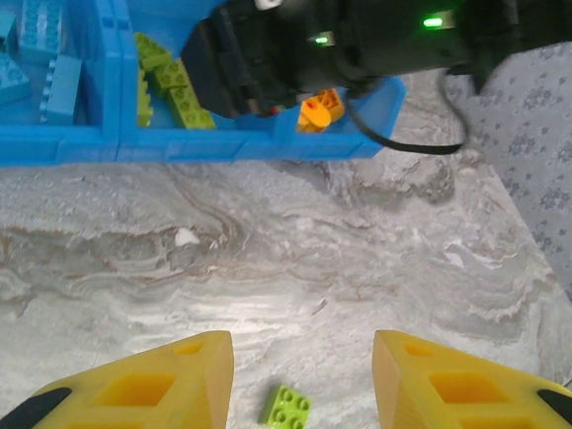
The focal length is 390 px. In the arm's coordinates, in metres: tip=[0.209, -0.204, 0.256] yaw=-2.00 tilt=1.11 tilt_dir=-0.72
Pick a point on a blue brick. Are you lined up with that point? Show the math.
Blue brick: at (58, 106)
Going straight down, the gripper lands at: (135, 422)
Offset right in the picture ~ -0.116 m
Offset up in the picture ~ 0.220 m
Picture right, in the arm's axes = (cos(yaw), sin(yaw)) = (cos(-2.00), sin(-2.00)) = (-0.416, -0.909)
Picture up, in the arm's axes = (-sin(yaw), cos(yaw)) = (0.909, -0.416)
Move = offset right * picture right + offset up * picture up = -0.116 * (-0.416, -0.909) + 0.220 * (0.909, -0.416) = (0.248, 0.014) m
New position = tip + move = (0.209, -0.204) + (0.248, 0.014) = (0.457, -0.190) m
Length of the move = sqrt(0.248**2 + 0.014**2) = 0.248 m
Lined up (within 0.02 m)? 0.248 >= 0.02, so no
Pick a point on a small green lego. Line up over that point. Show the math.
Small green lego: at (286, 408)
Going straight down, the gripper lands at: (135, 422)
Offset right in the picture ~ 0.111 m
Offset up in the picture ~ 0.012 m
Picture right, in the arm's axes = (cos(yaw), sin(yaw)) = (cos(-2.00), sin(-2.00)) = (-0.416, -0.909)
Picture up, in the arm's axes = (-sin(yaw), cos(yaw)) = (0.909, -0.416)
Move = offset right * picture right + offset up * picture up = 0.111 * (-0.416, -0.909) + 0.012 * (0.909, -0.416) = (-0.035, -0.106) m
New position = tip + move = (0.209, -0.204) + (-0.035, -0.106) = (0.174, -0.310) m
Length of the move = sqrt((-0.035)**2 + (-0.106)**2) = 0.112 m
Lined up to begin with (within 0.02 m)? 0.112 >= 0.02, so no
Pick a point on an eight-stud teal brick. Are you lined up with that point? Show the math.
Eight-stud teal brick: at (40, 22)
Going straight down, the gripper lands at: (135, 422)
Offset right in the picture ~ -0.160 m
Offset up in the picture ~ 0.316 m
Picture right, in the arm's axes = (cos(yaw), sin(yaw)) = (cos(-2.00), sin(-2.00)) = (-0.416, -0.909)
Picture up, in the arm's axes = (-sin(yaw), cos(yaw)) = (0.909, -0.416)
Move = offset right * picture right + offset up * picture up = -0.160 * (-0.416, -0.909) + 0.316 * (0.909, -0.416) = (0.354, 0.014) m
New position = tip + move = (0.209, -0.204) + (0.354, 0.014) = (0.563, -0.190) m
Length of the move = sqrt(0.354**2 + 0.014**2) = 0.354 m
Lined up (within 0.02 m)? 0.354 >= 0.02, so no
